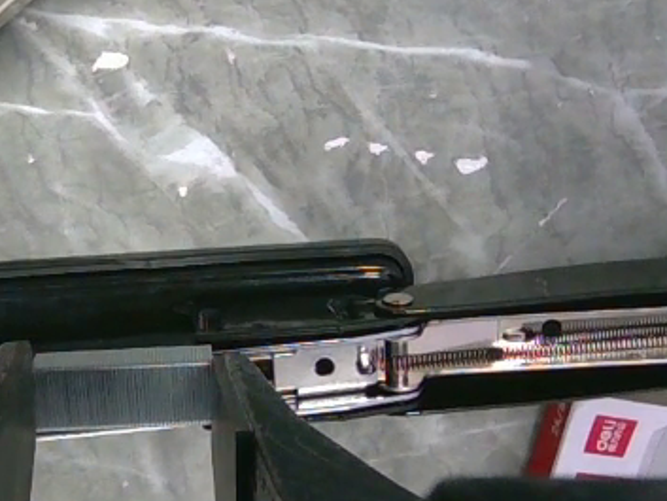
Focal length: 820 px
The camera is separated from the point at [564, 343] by 17.7 centimetres.
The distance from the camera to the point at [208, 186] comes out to 18.2 centimetres.
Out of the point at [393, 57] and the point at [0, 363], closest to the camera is the point at [0, 363].
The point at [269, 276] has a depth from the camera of 18.1 centimetres.
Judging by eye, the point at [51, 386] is 14.4 centimetres from the camera.
